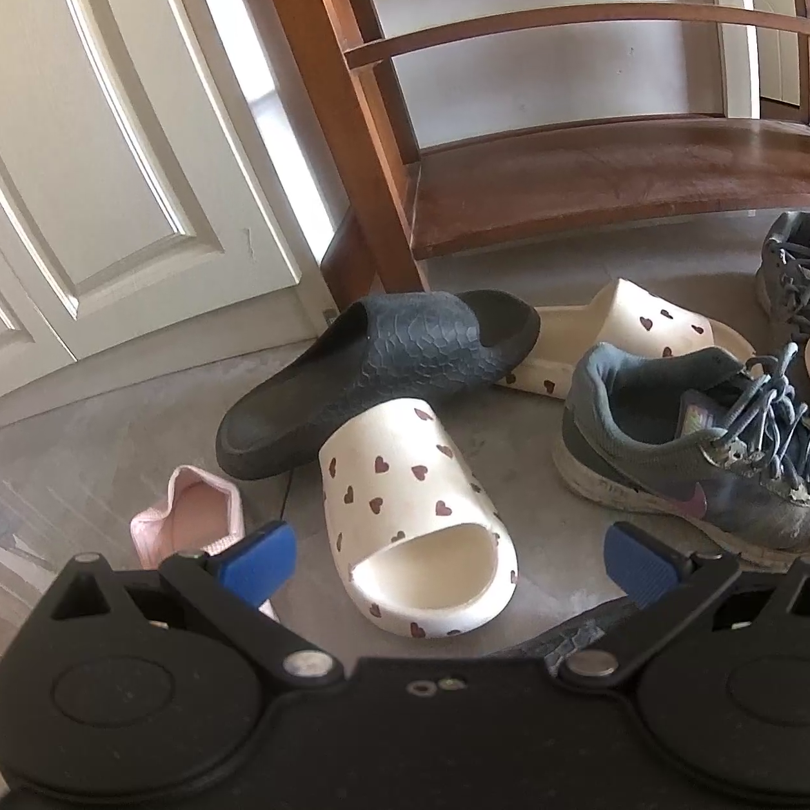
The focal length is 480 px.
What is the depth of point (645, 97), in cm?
53.8
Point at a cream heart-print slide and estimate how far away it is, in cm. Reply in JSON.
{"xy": [413, 514], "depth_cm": 25.9}
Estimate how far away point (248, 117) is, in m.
0.320
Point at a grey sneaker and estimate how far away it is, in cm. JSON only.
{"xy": [720, 453], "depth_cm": 21.6}
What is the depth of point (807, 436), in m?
0.229
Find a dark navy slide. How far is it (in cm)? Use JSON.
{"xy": [375, 375], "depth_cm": 31.0}
